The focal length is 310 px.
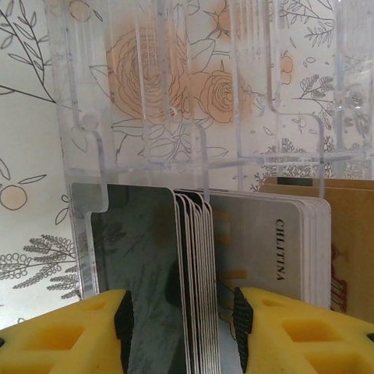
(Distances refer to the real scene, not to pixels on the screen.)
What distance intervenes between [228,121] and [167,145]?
39 mm

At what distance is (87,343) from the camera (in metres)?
0.061

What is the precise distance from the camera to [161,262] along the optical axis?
0.090m

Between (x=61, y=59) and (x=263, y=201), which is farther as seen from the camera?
(x=61, y=59)

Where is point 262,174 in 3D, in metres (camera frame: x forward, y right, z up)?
(0.177, 0.044, 0.007)

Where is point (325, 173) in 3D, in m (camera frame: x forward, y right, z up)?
(0.208, 0.094, 0.009)

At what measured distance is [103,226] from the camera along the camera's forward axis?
114mm

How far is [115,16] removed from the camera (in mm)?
125

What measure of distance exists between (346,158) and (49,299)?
0.208 metres

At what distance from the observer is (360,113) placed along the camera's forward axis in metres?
0.226

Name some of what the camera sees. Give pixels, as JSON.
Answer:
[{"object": "clear box", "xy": [162, 116]}]

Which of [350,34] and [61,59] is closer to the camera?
[61,59]

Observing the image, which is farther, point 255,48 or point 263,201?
point 255,48

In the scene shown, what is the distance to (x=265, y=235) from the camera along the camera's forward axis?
0.086 m

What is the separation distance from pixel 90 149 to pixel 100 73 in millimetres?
31

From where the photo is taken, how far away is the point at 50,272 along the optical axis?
120 millimetres

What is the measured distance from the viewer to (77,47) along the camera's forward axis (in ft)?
0.388

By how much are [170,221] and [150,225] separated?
0.40 inches
